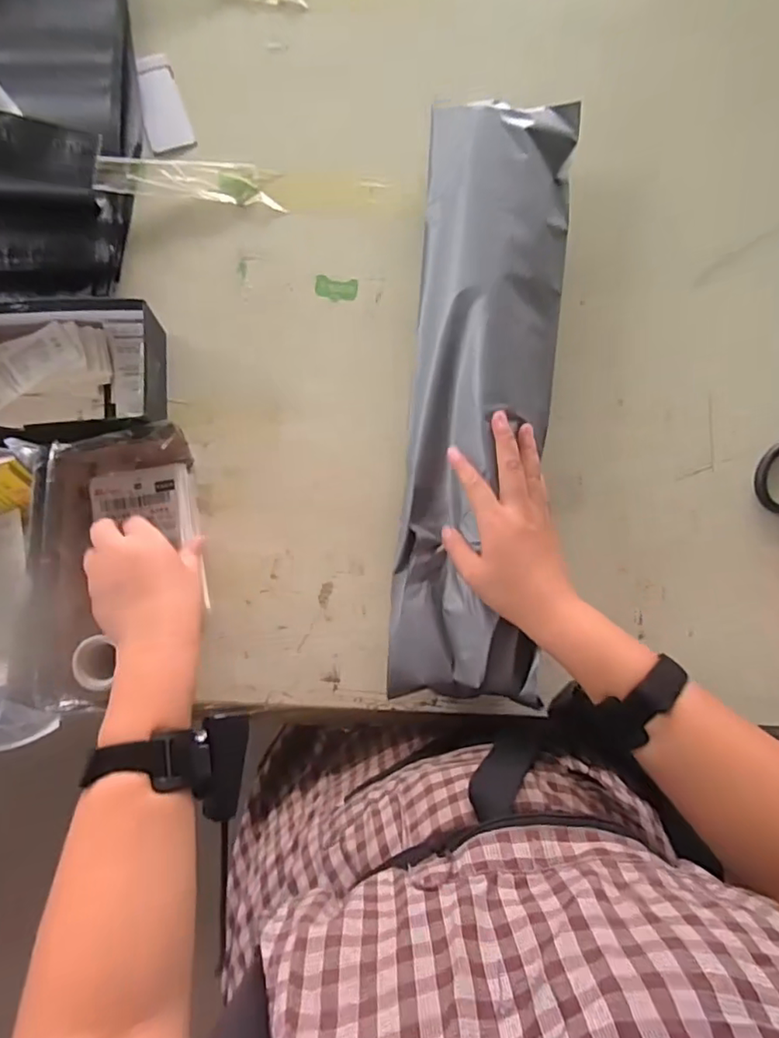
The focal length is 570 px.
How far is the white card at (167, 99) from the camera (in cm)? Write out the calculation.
Endpoints: (150, 55), (174, 153)
Real size ≈ 10.1 cm
Size in the image = √((174 - 150)² + (153 - 55)²) = 101 px
Depth = focal length × real size / size in the image = 570 × 10.1 / 101 = 57.0 cm
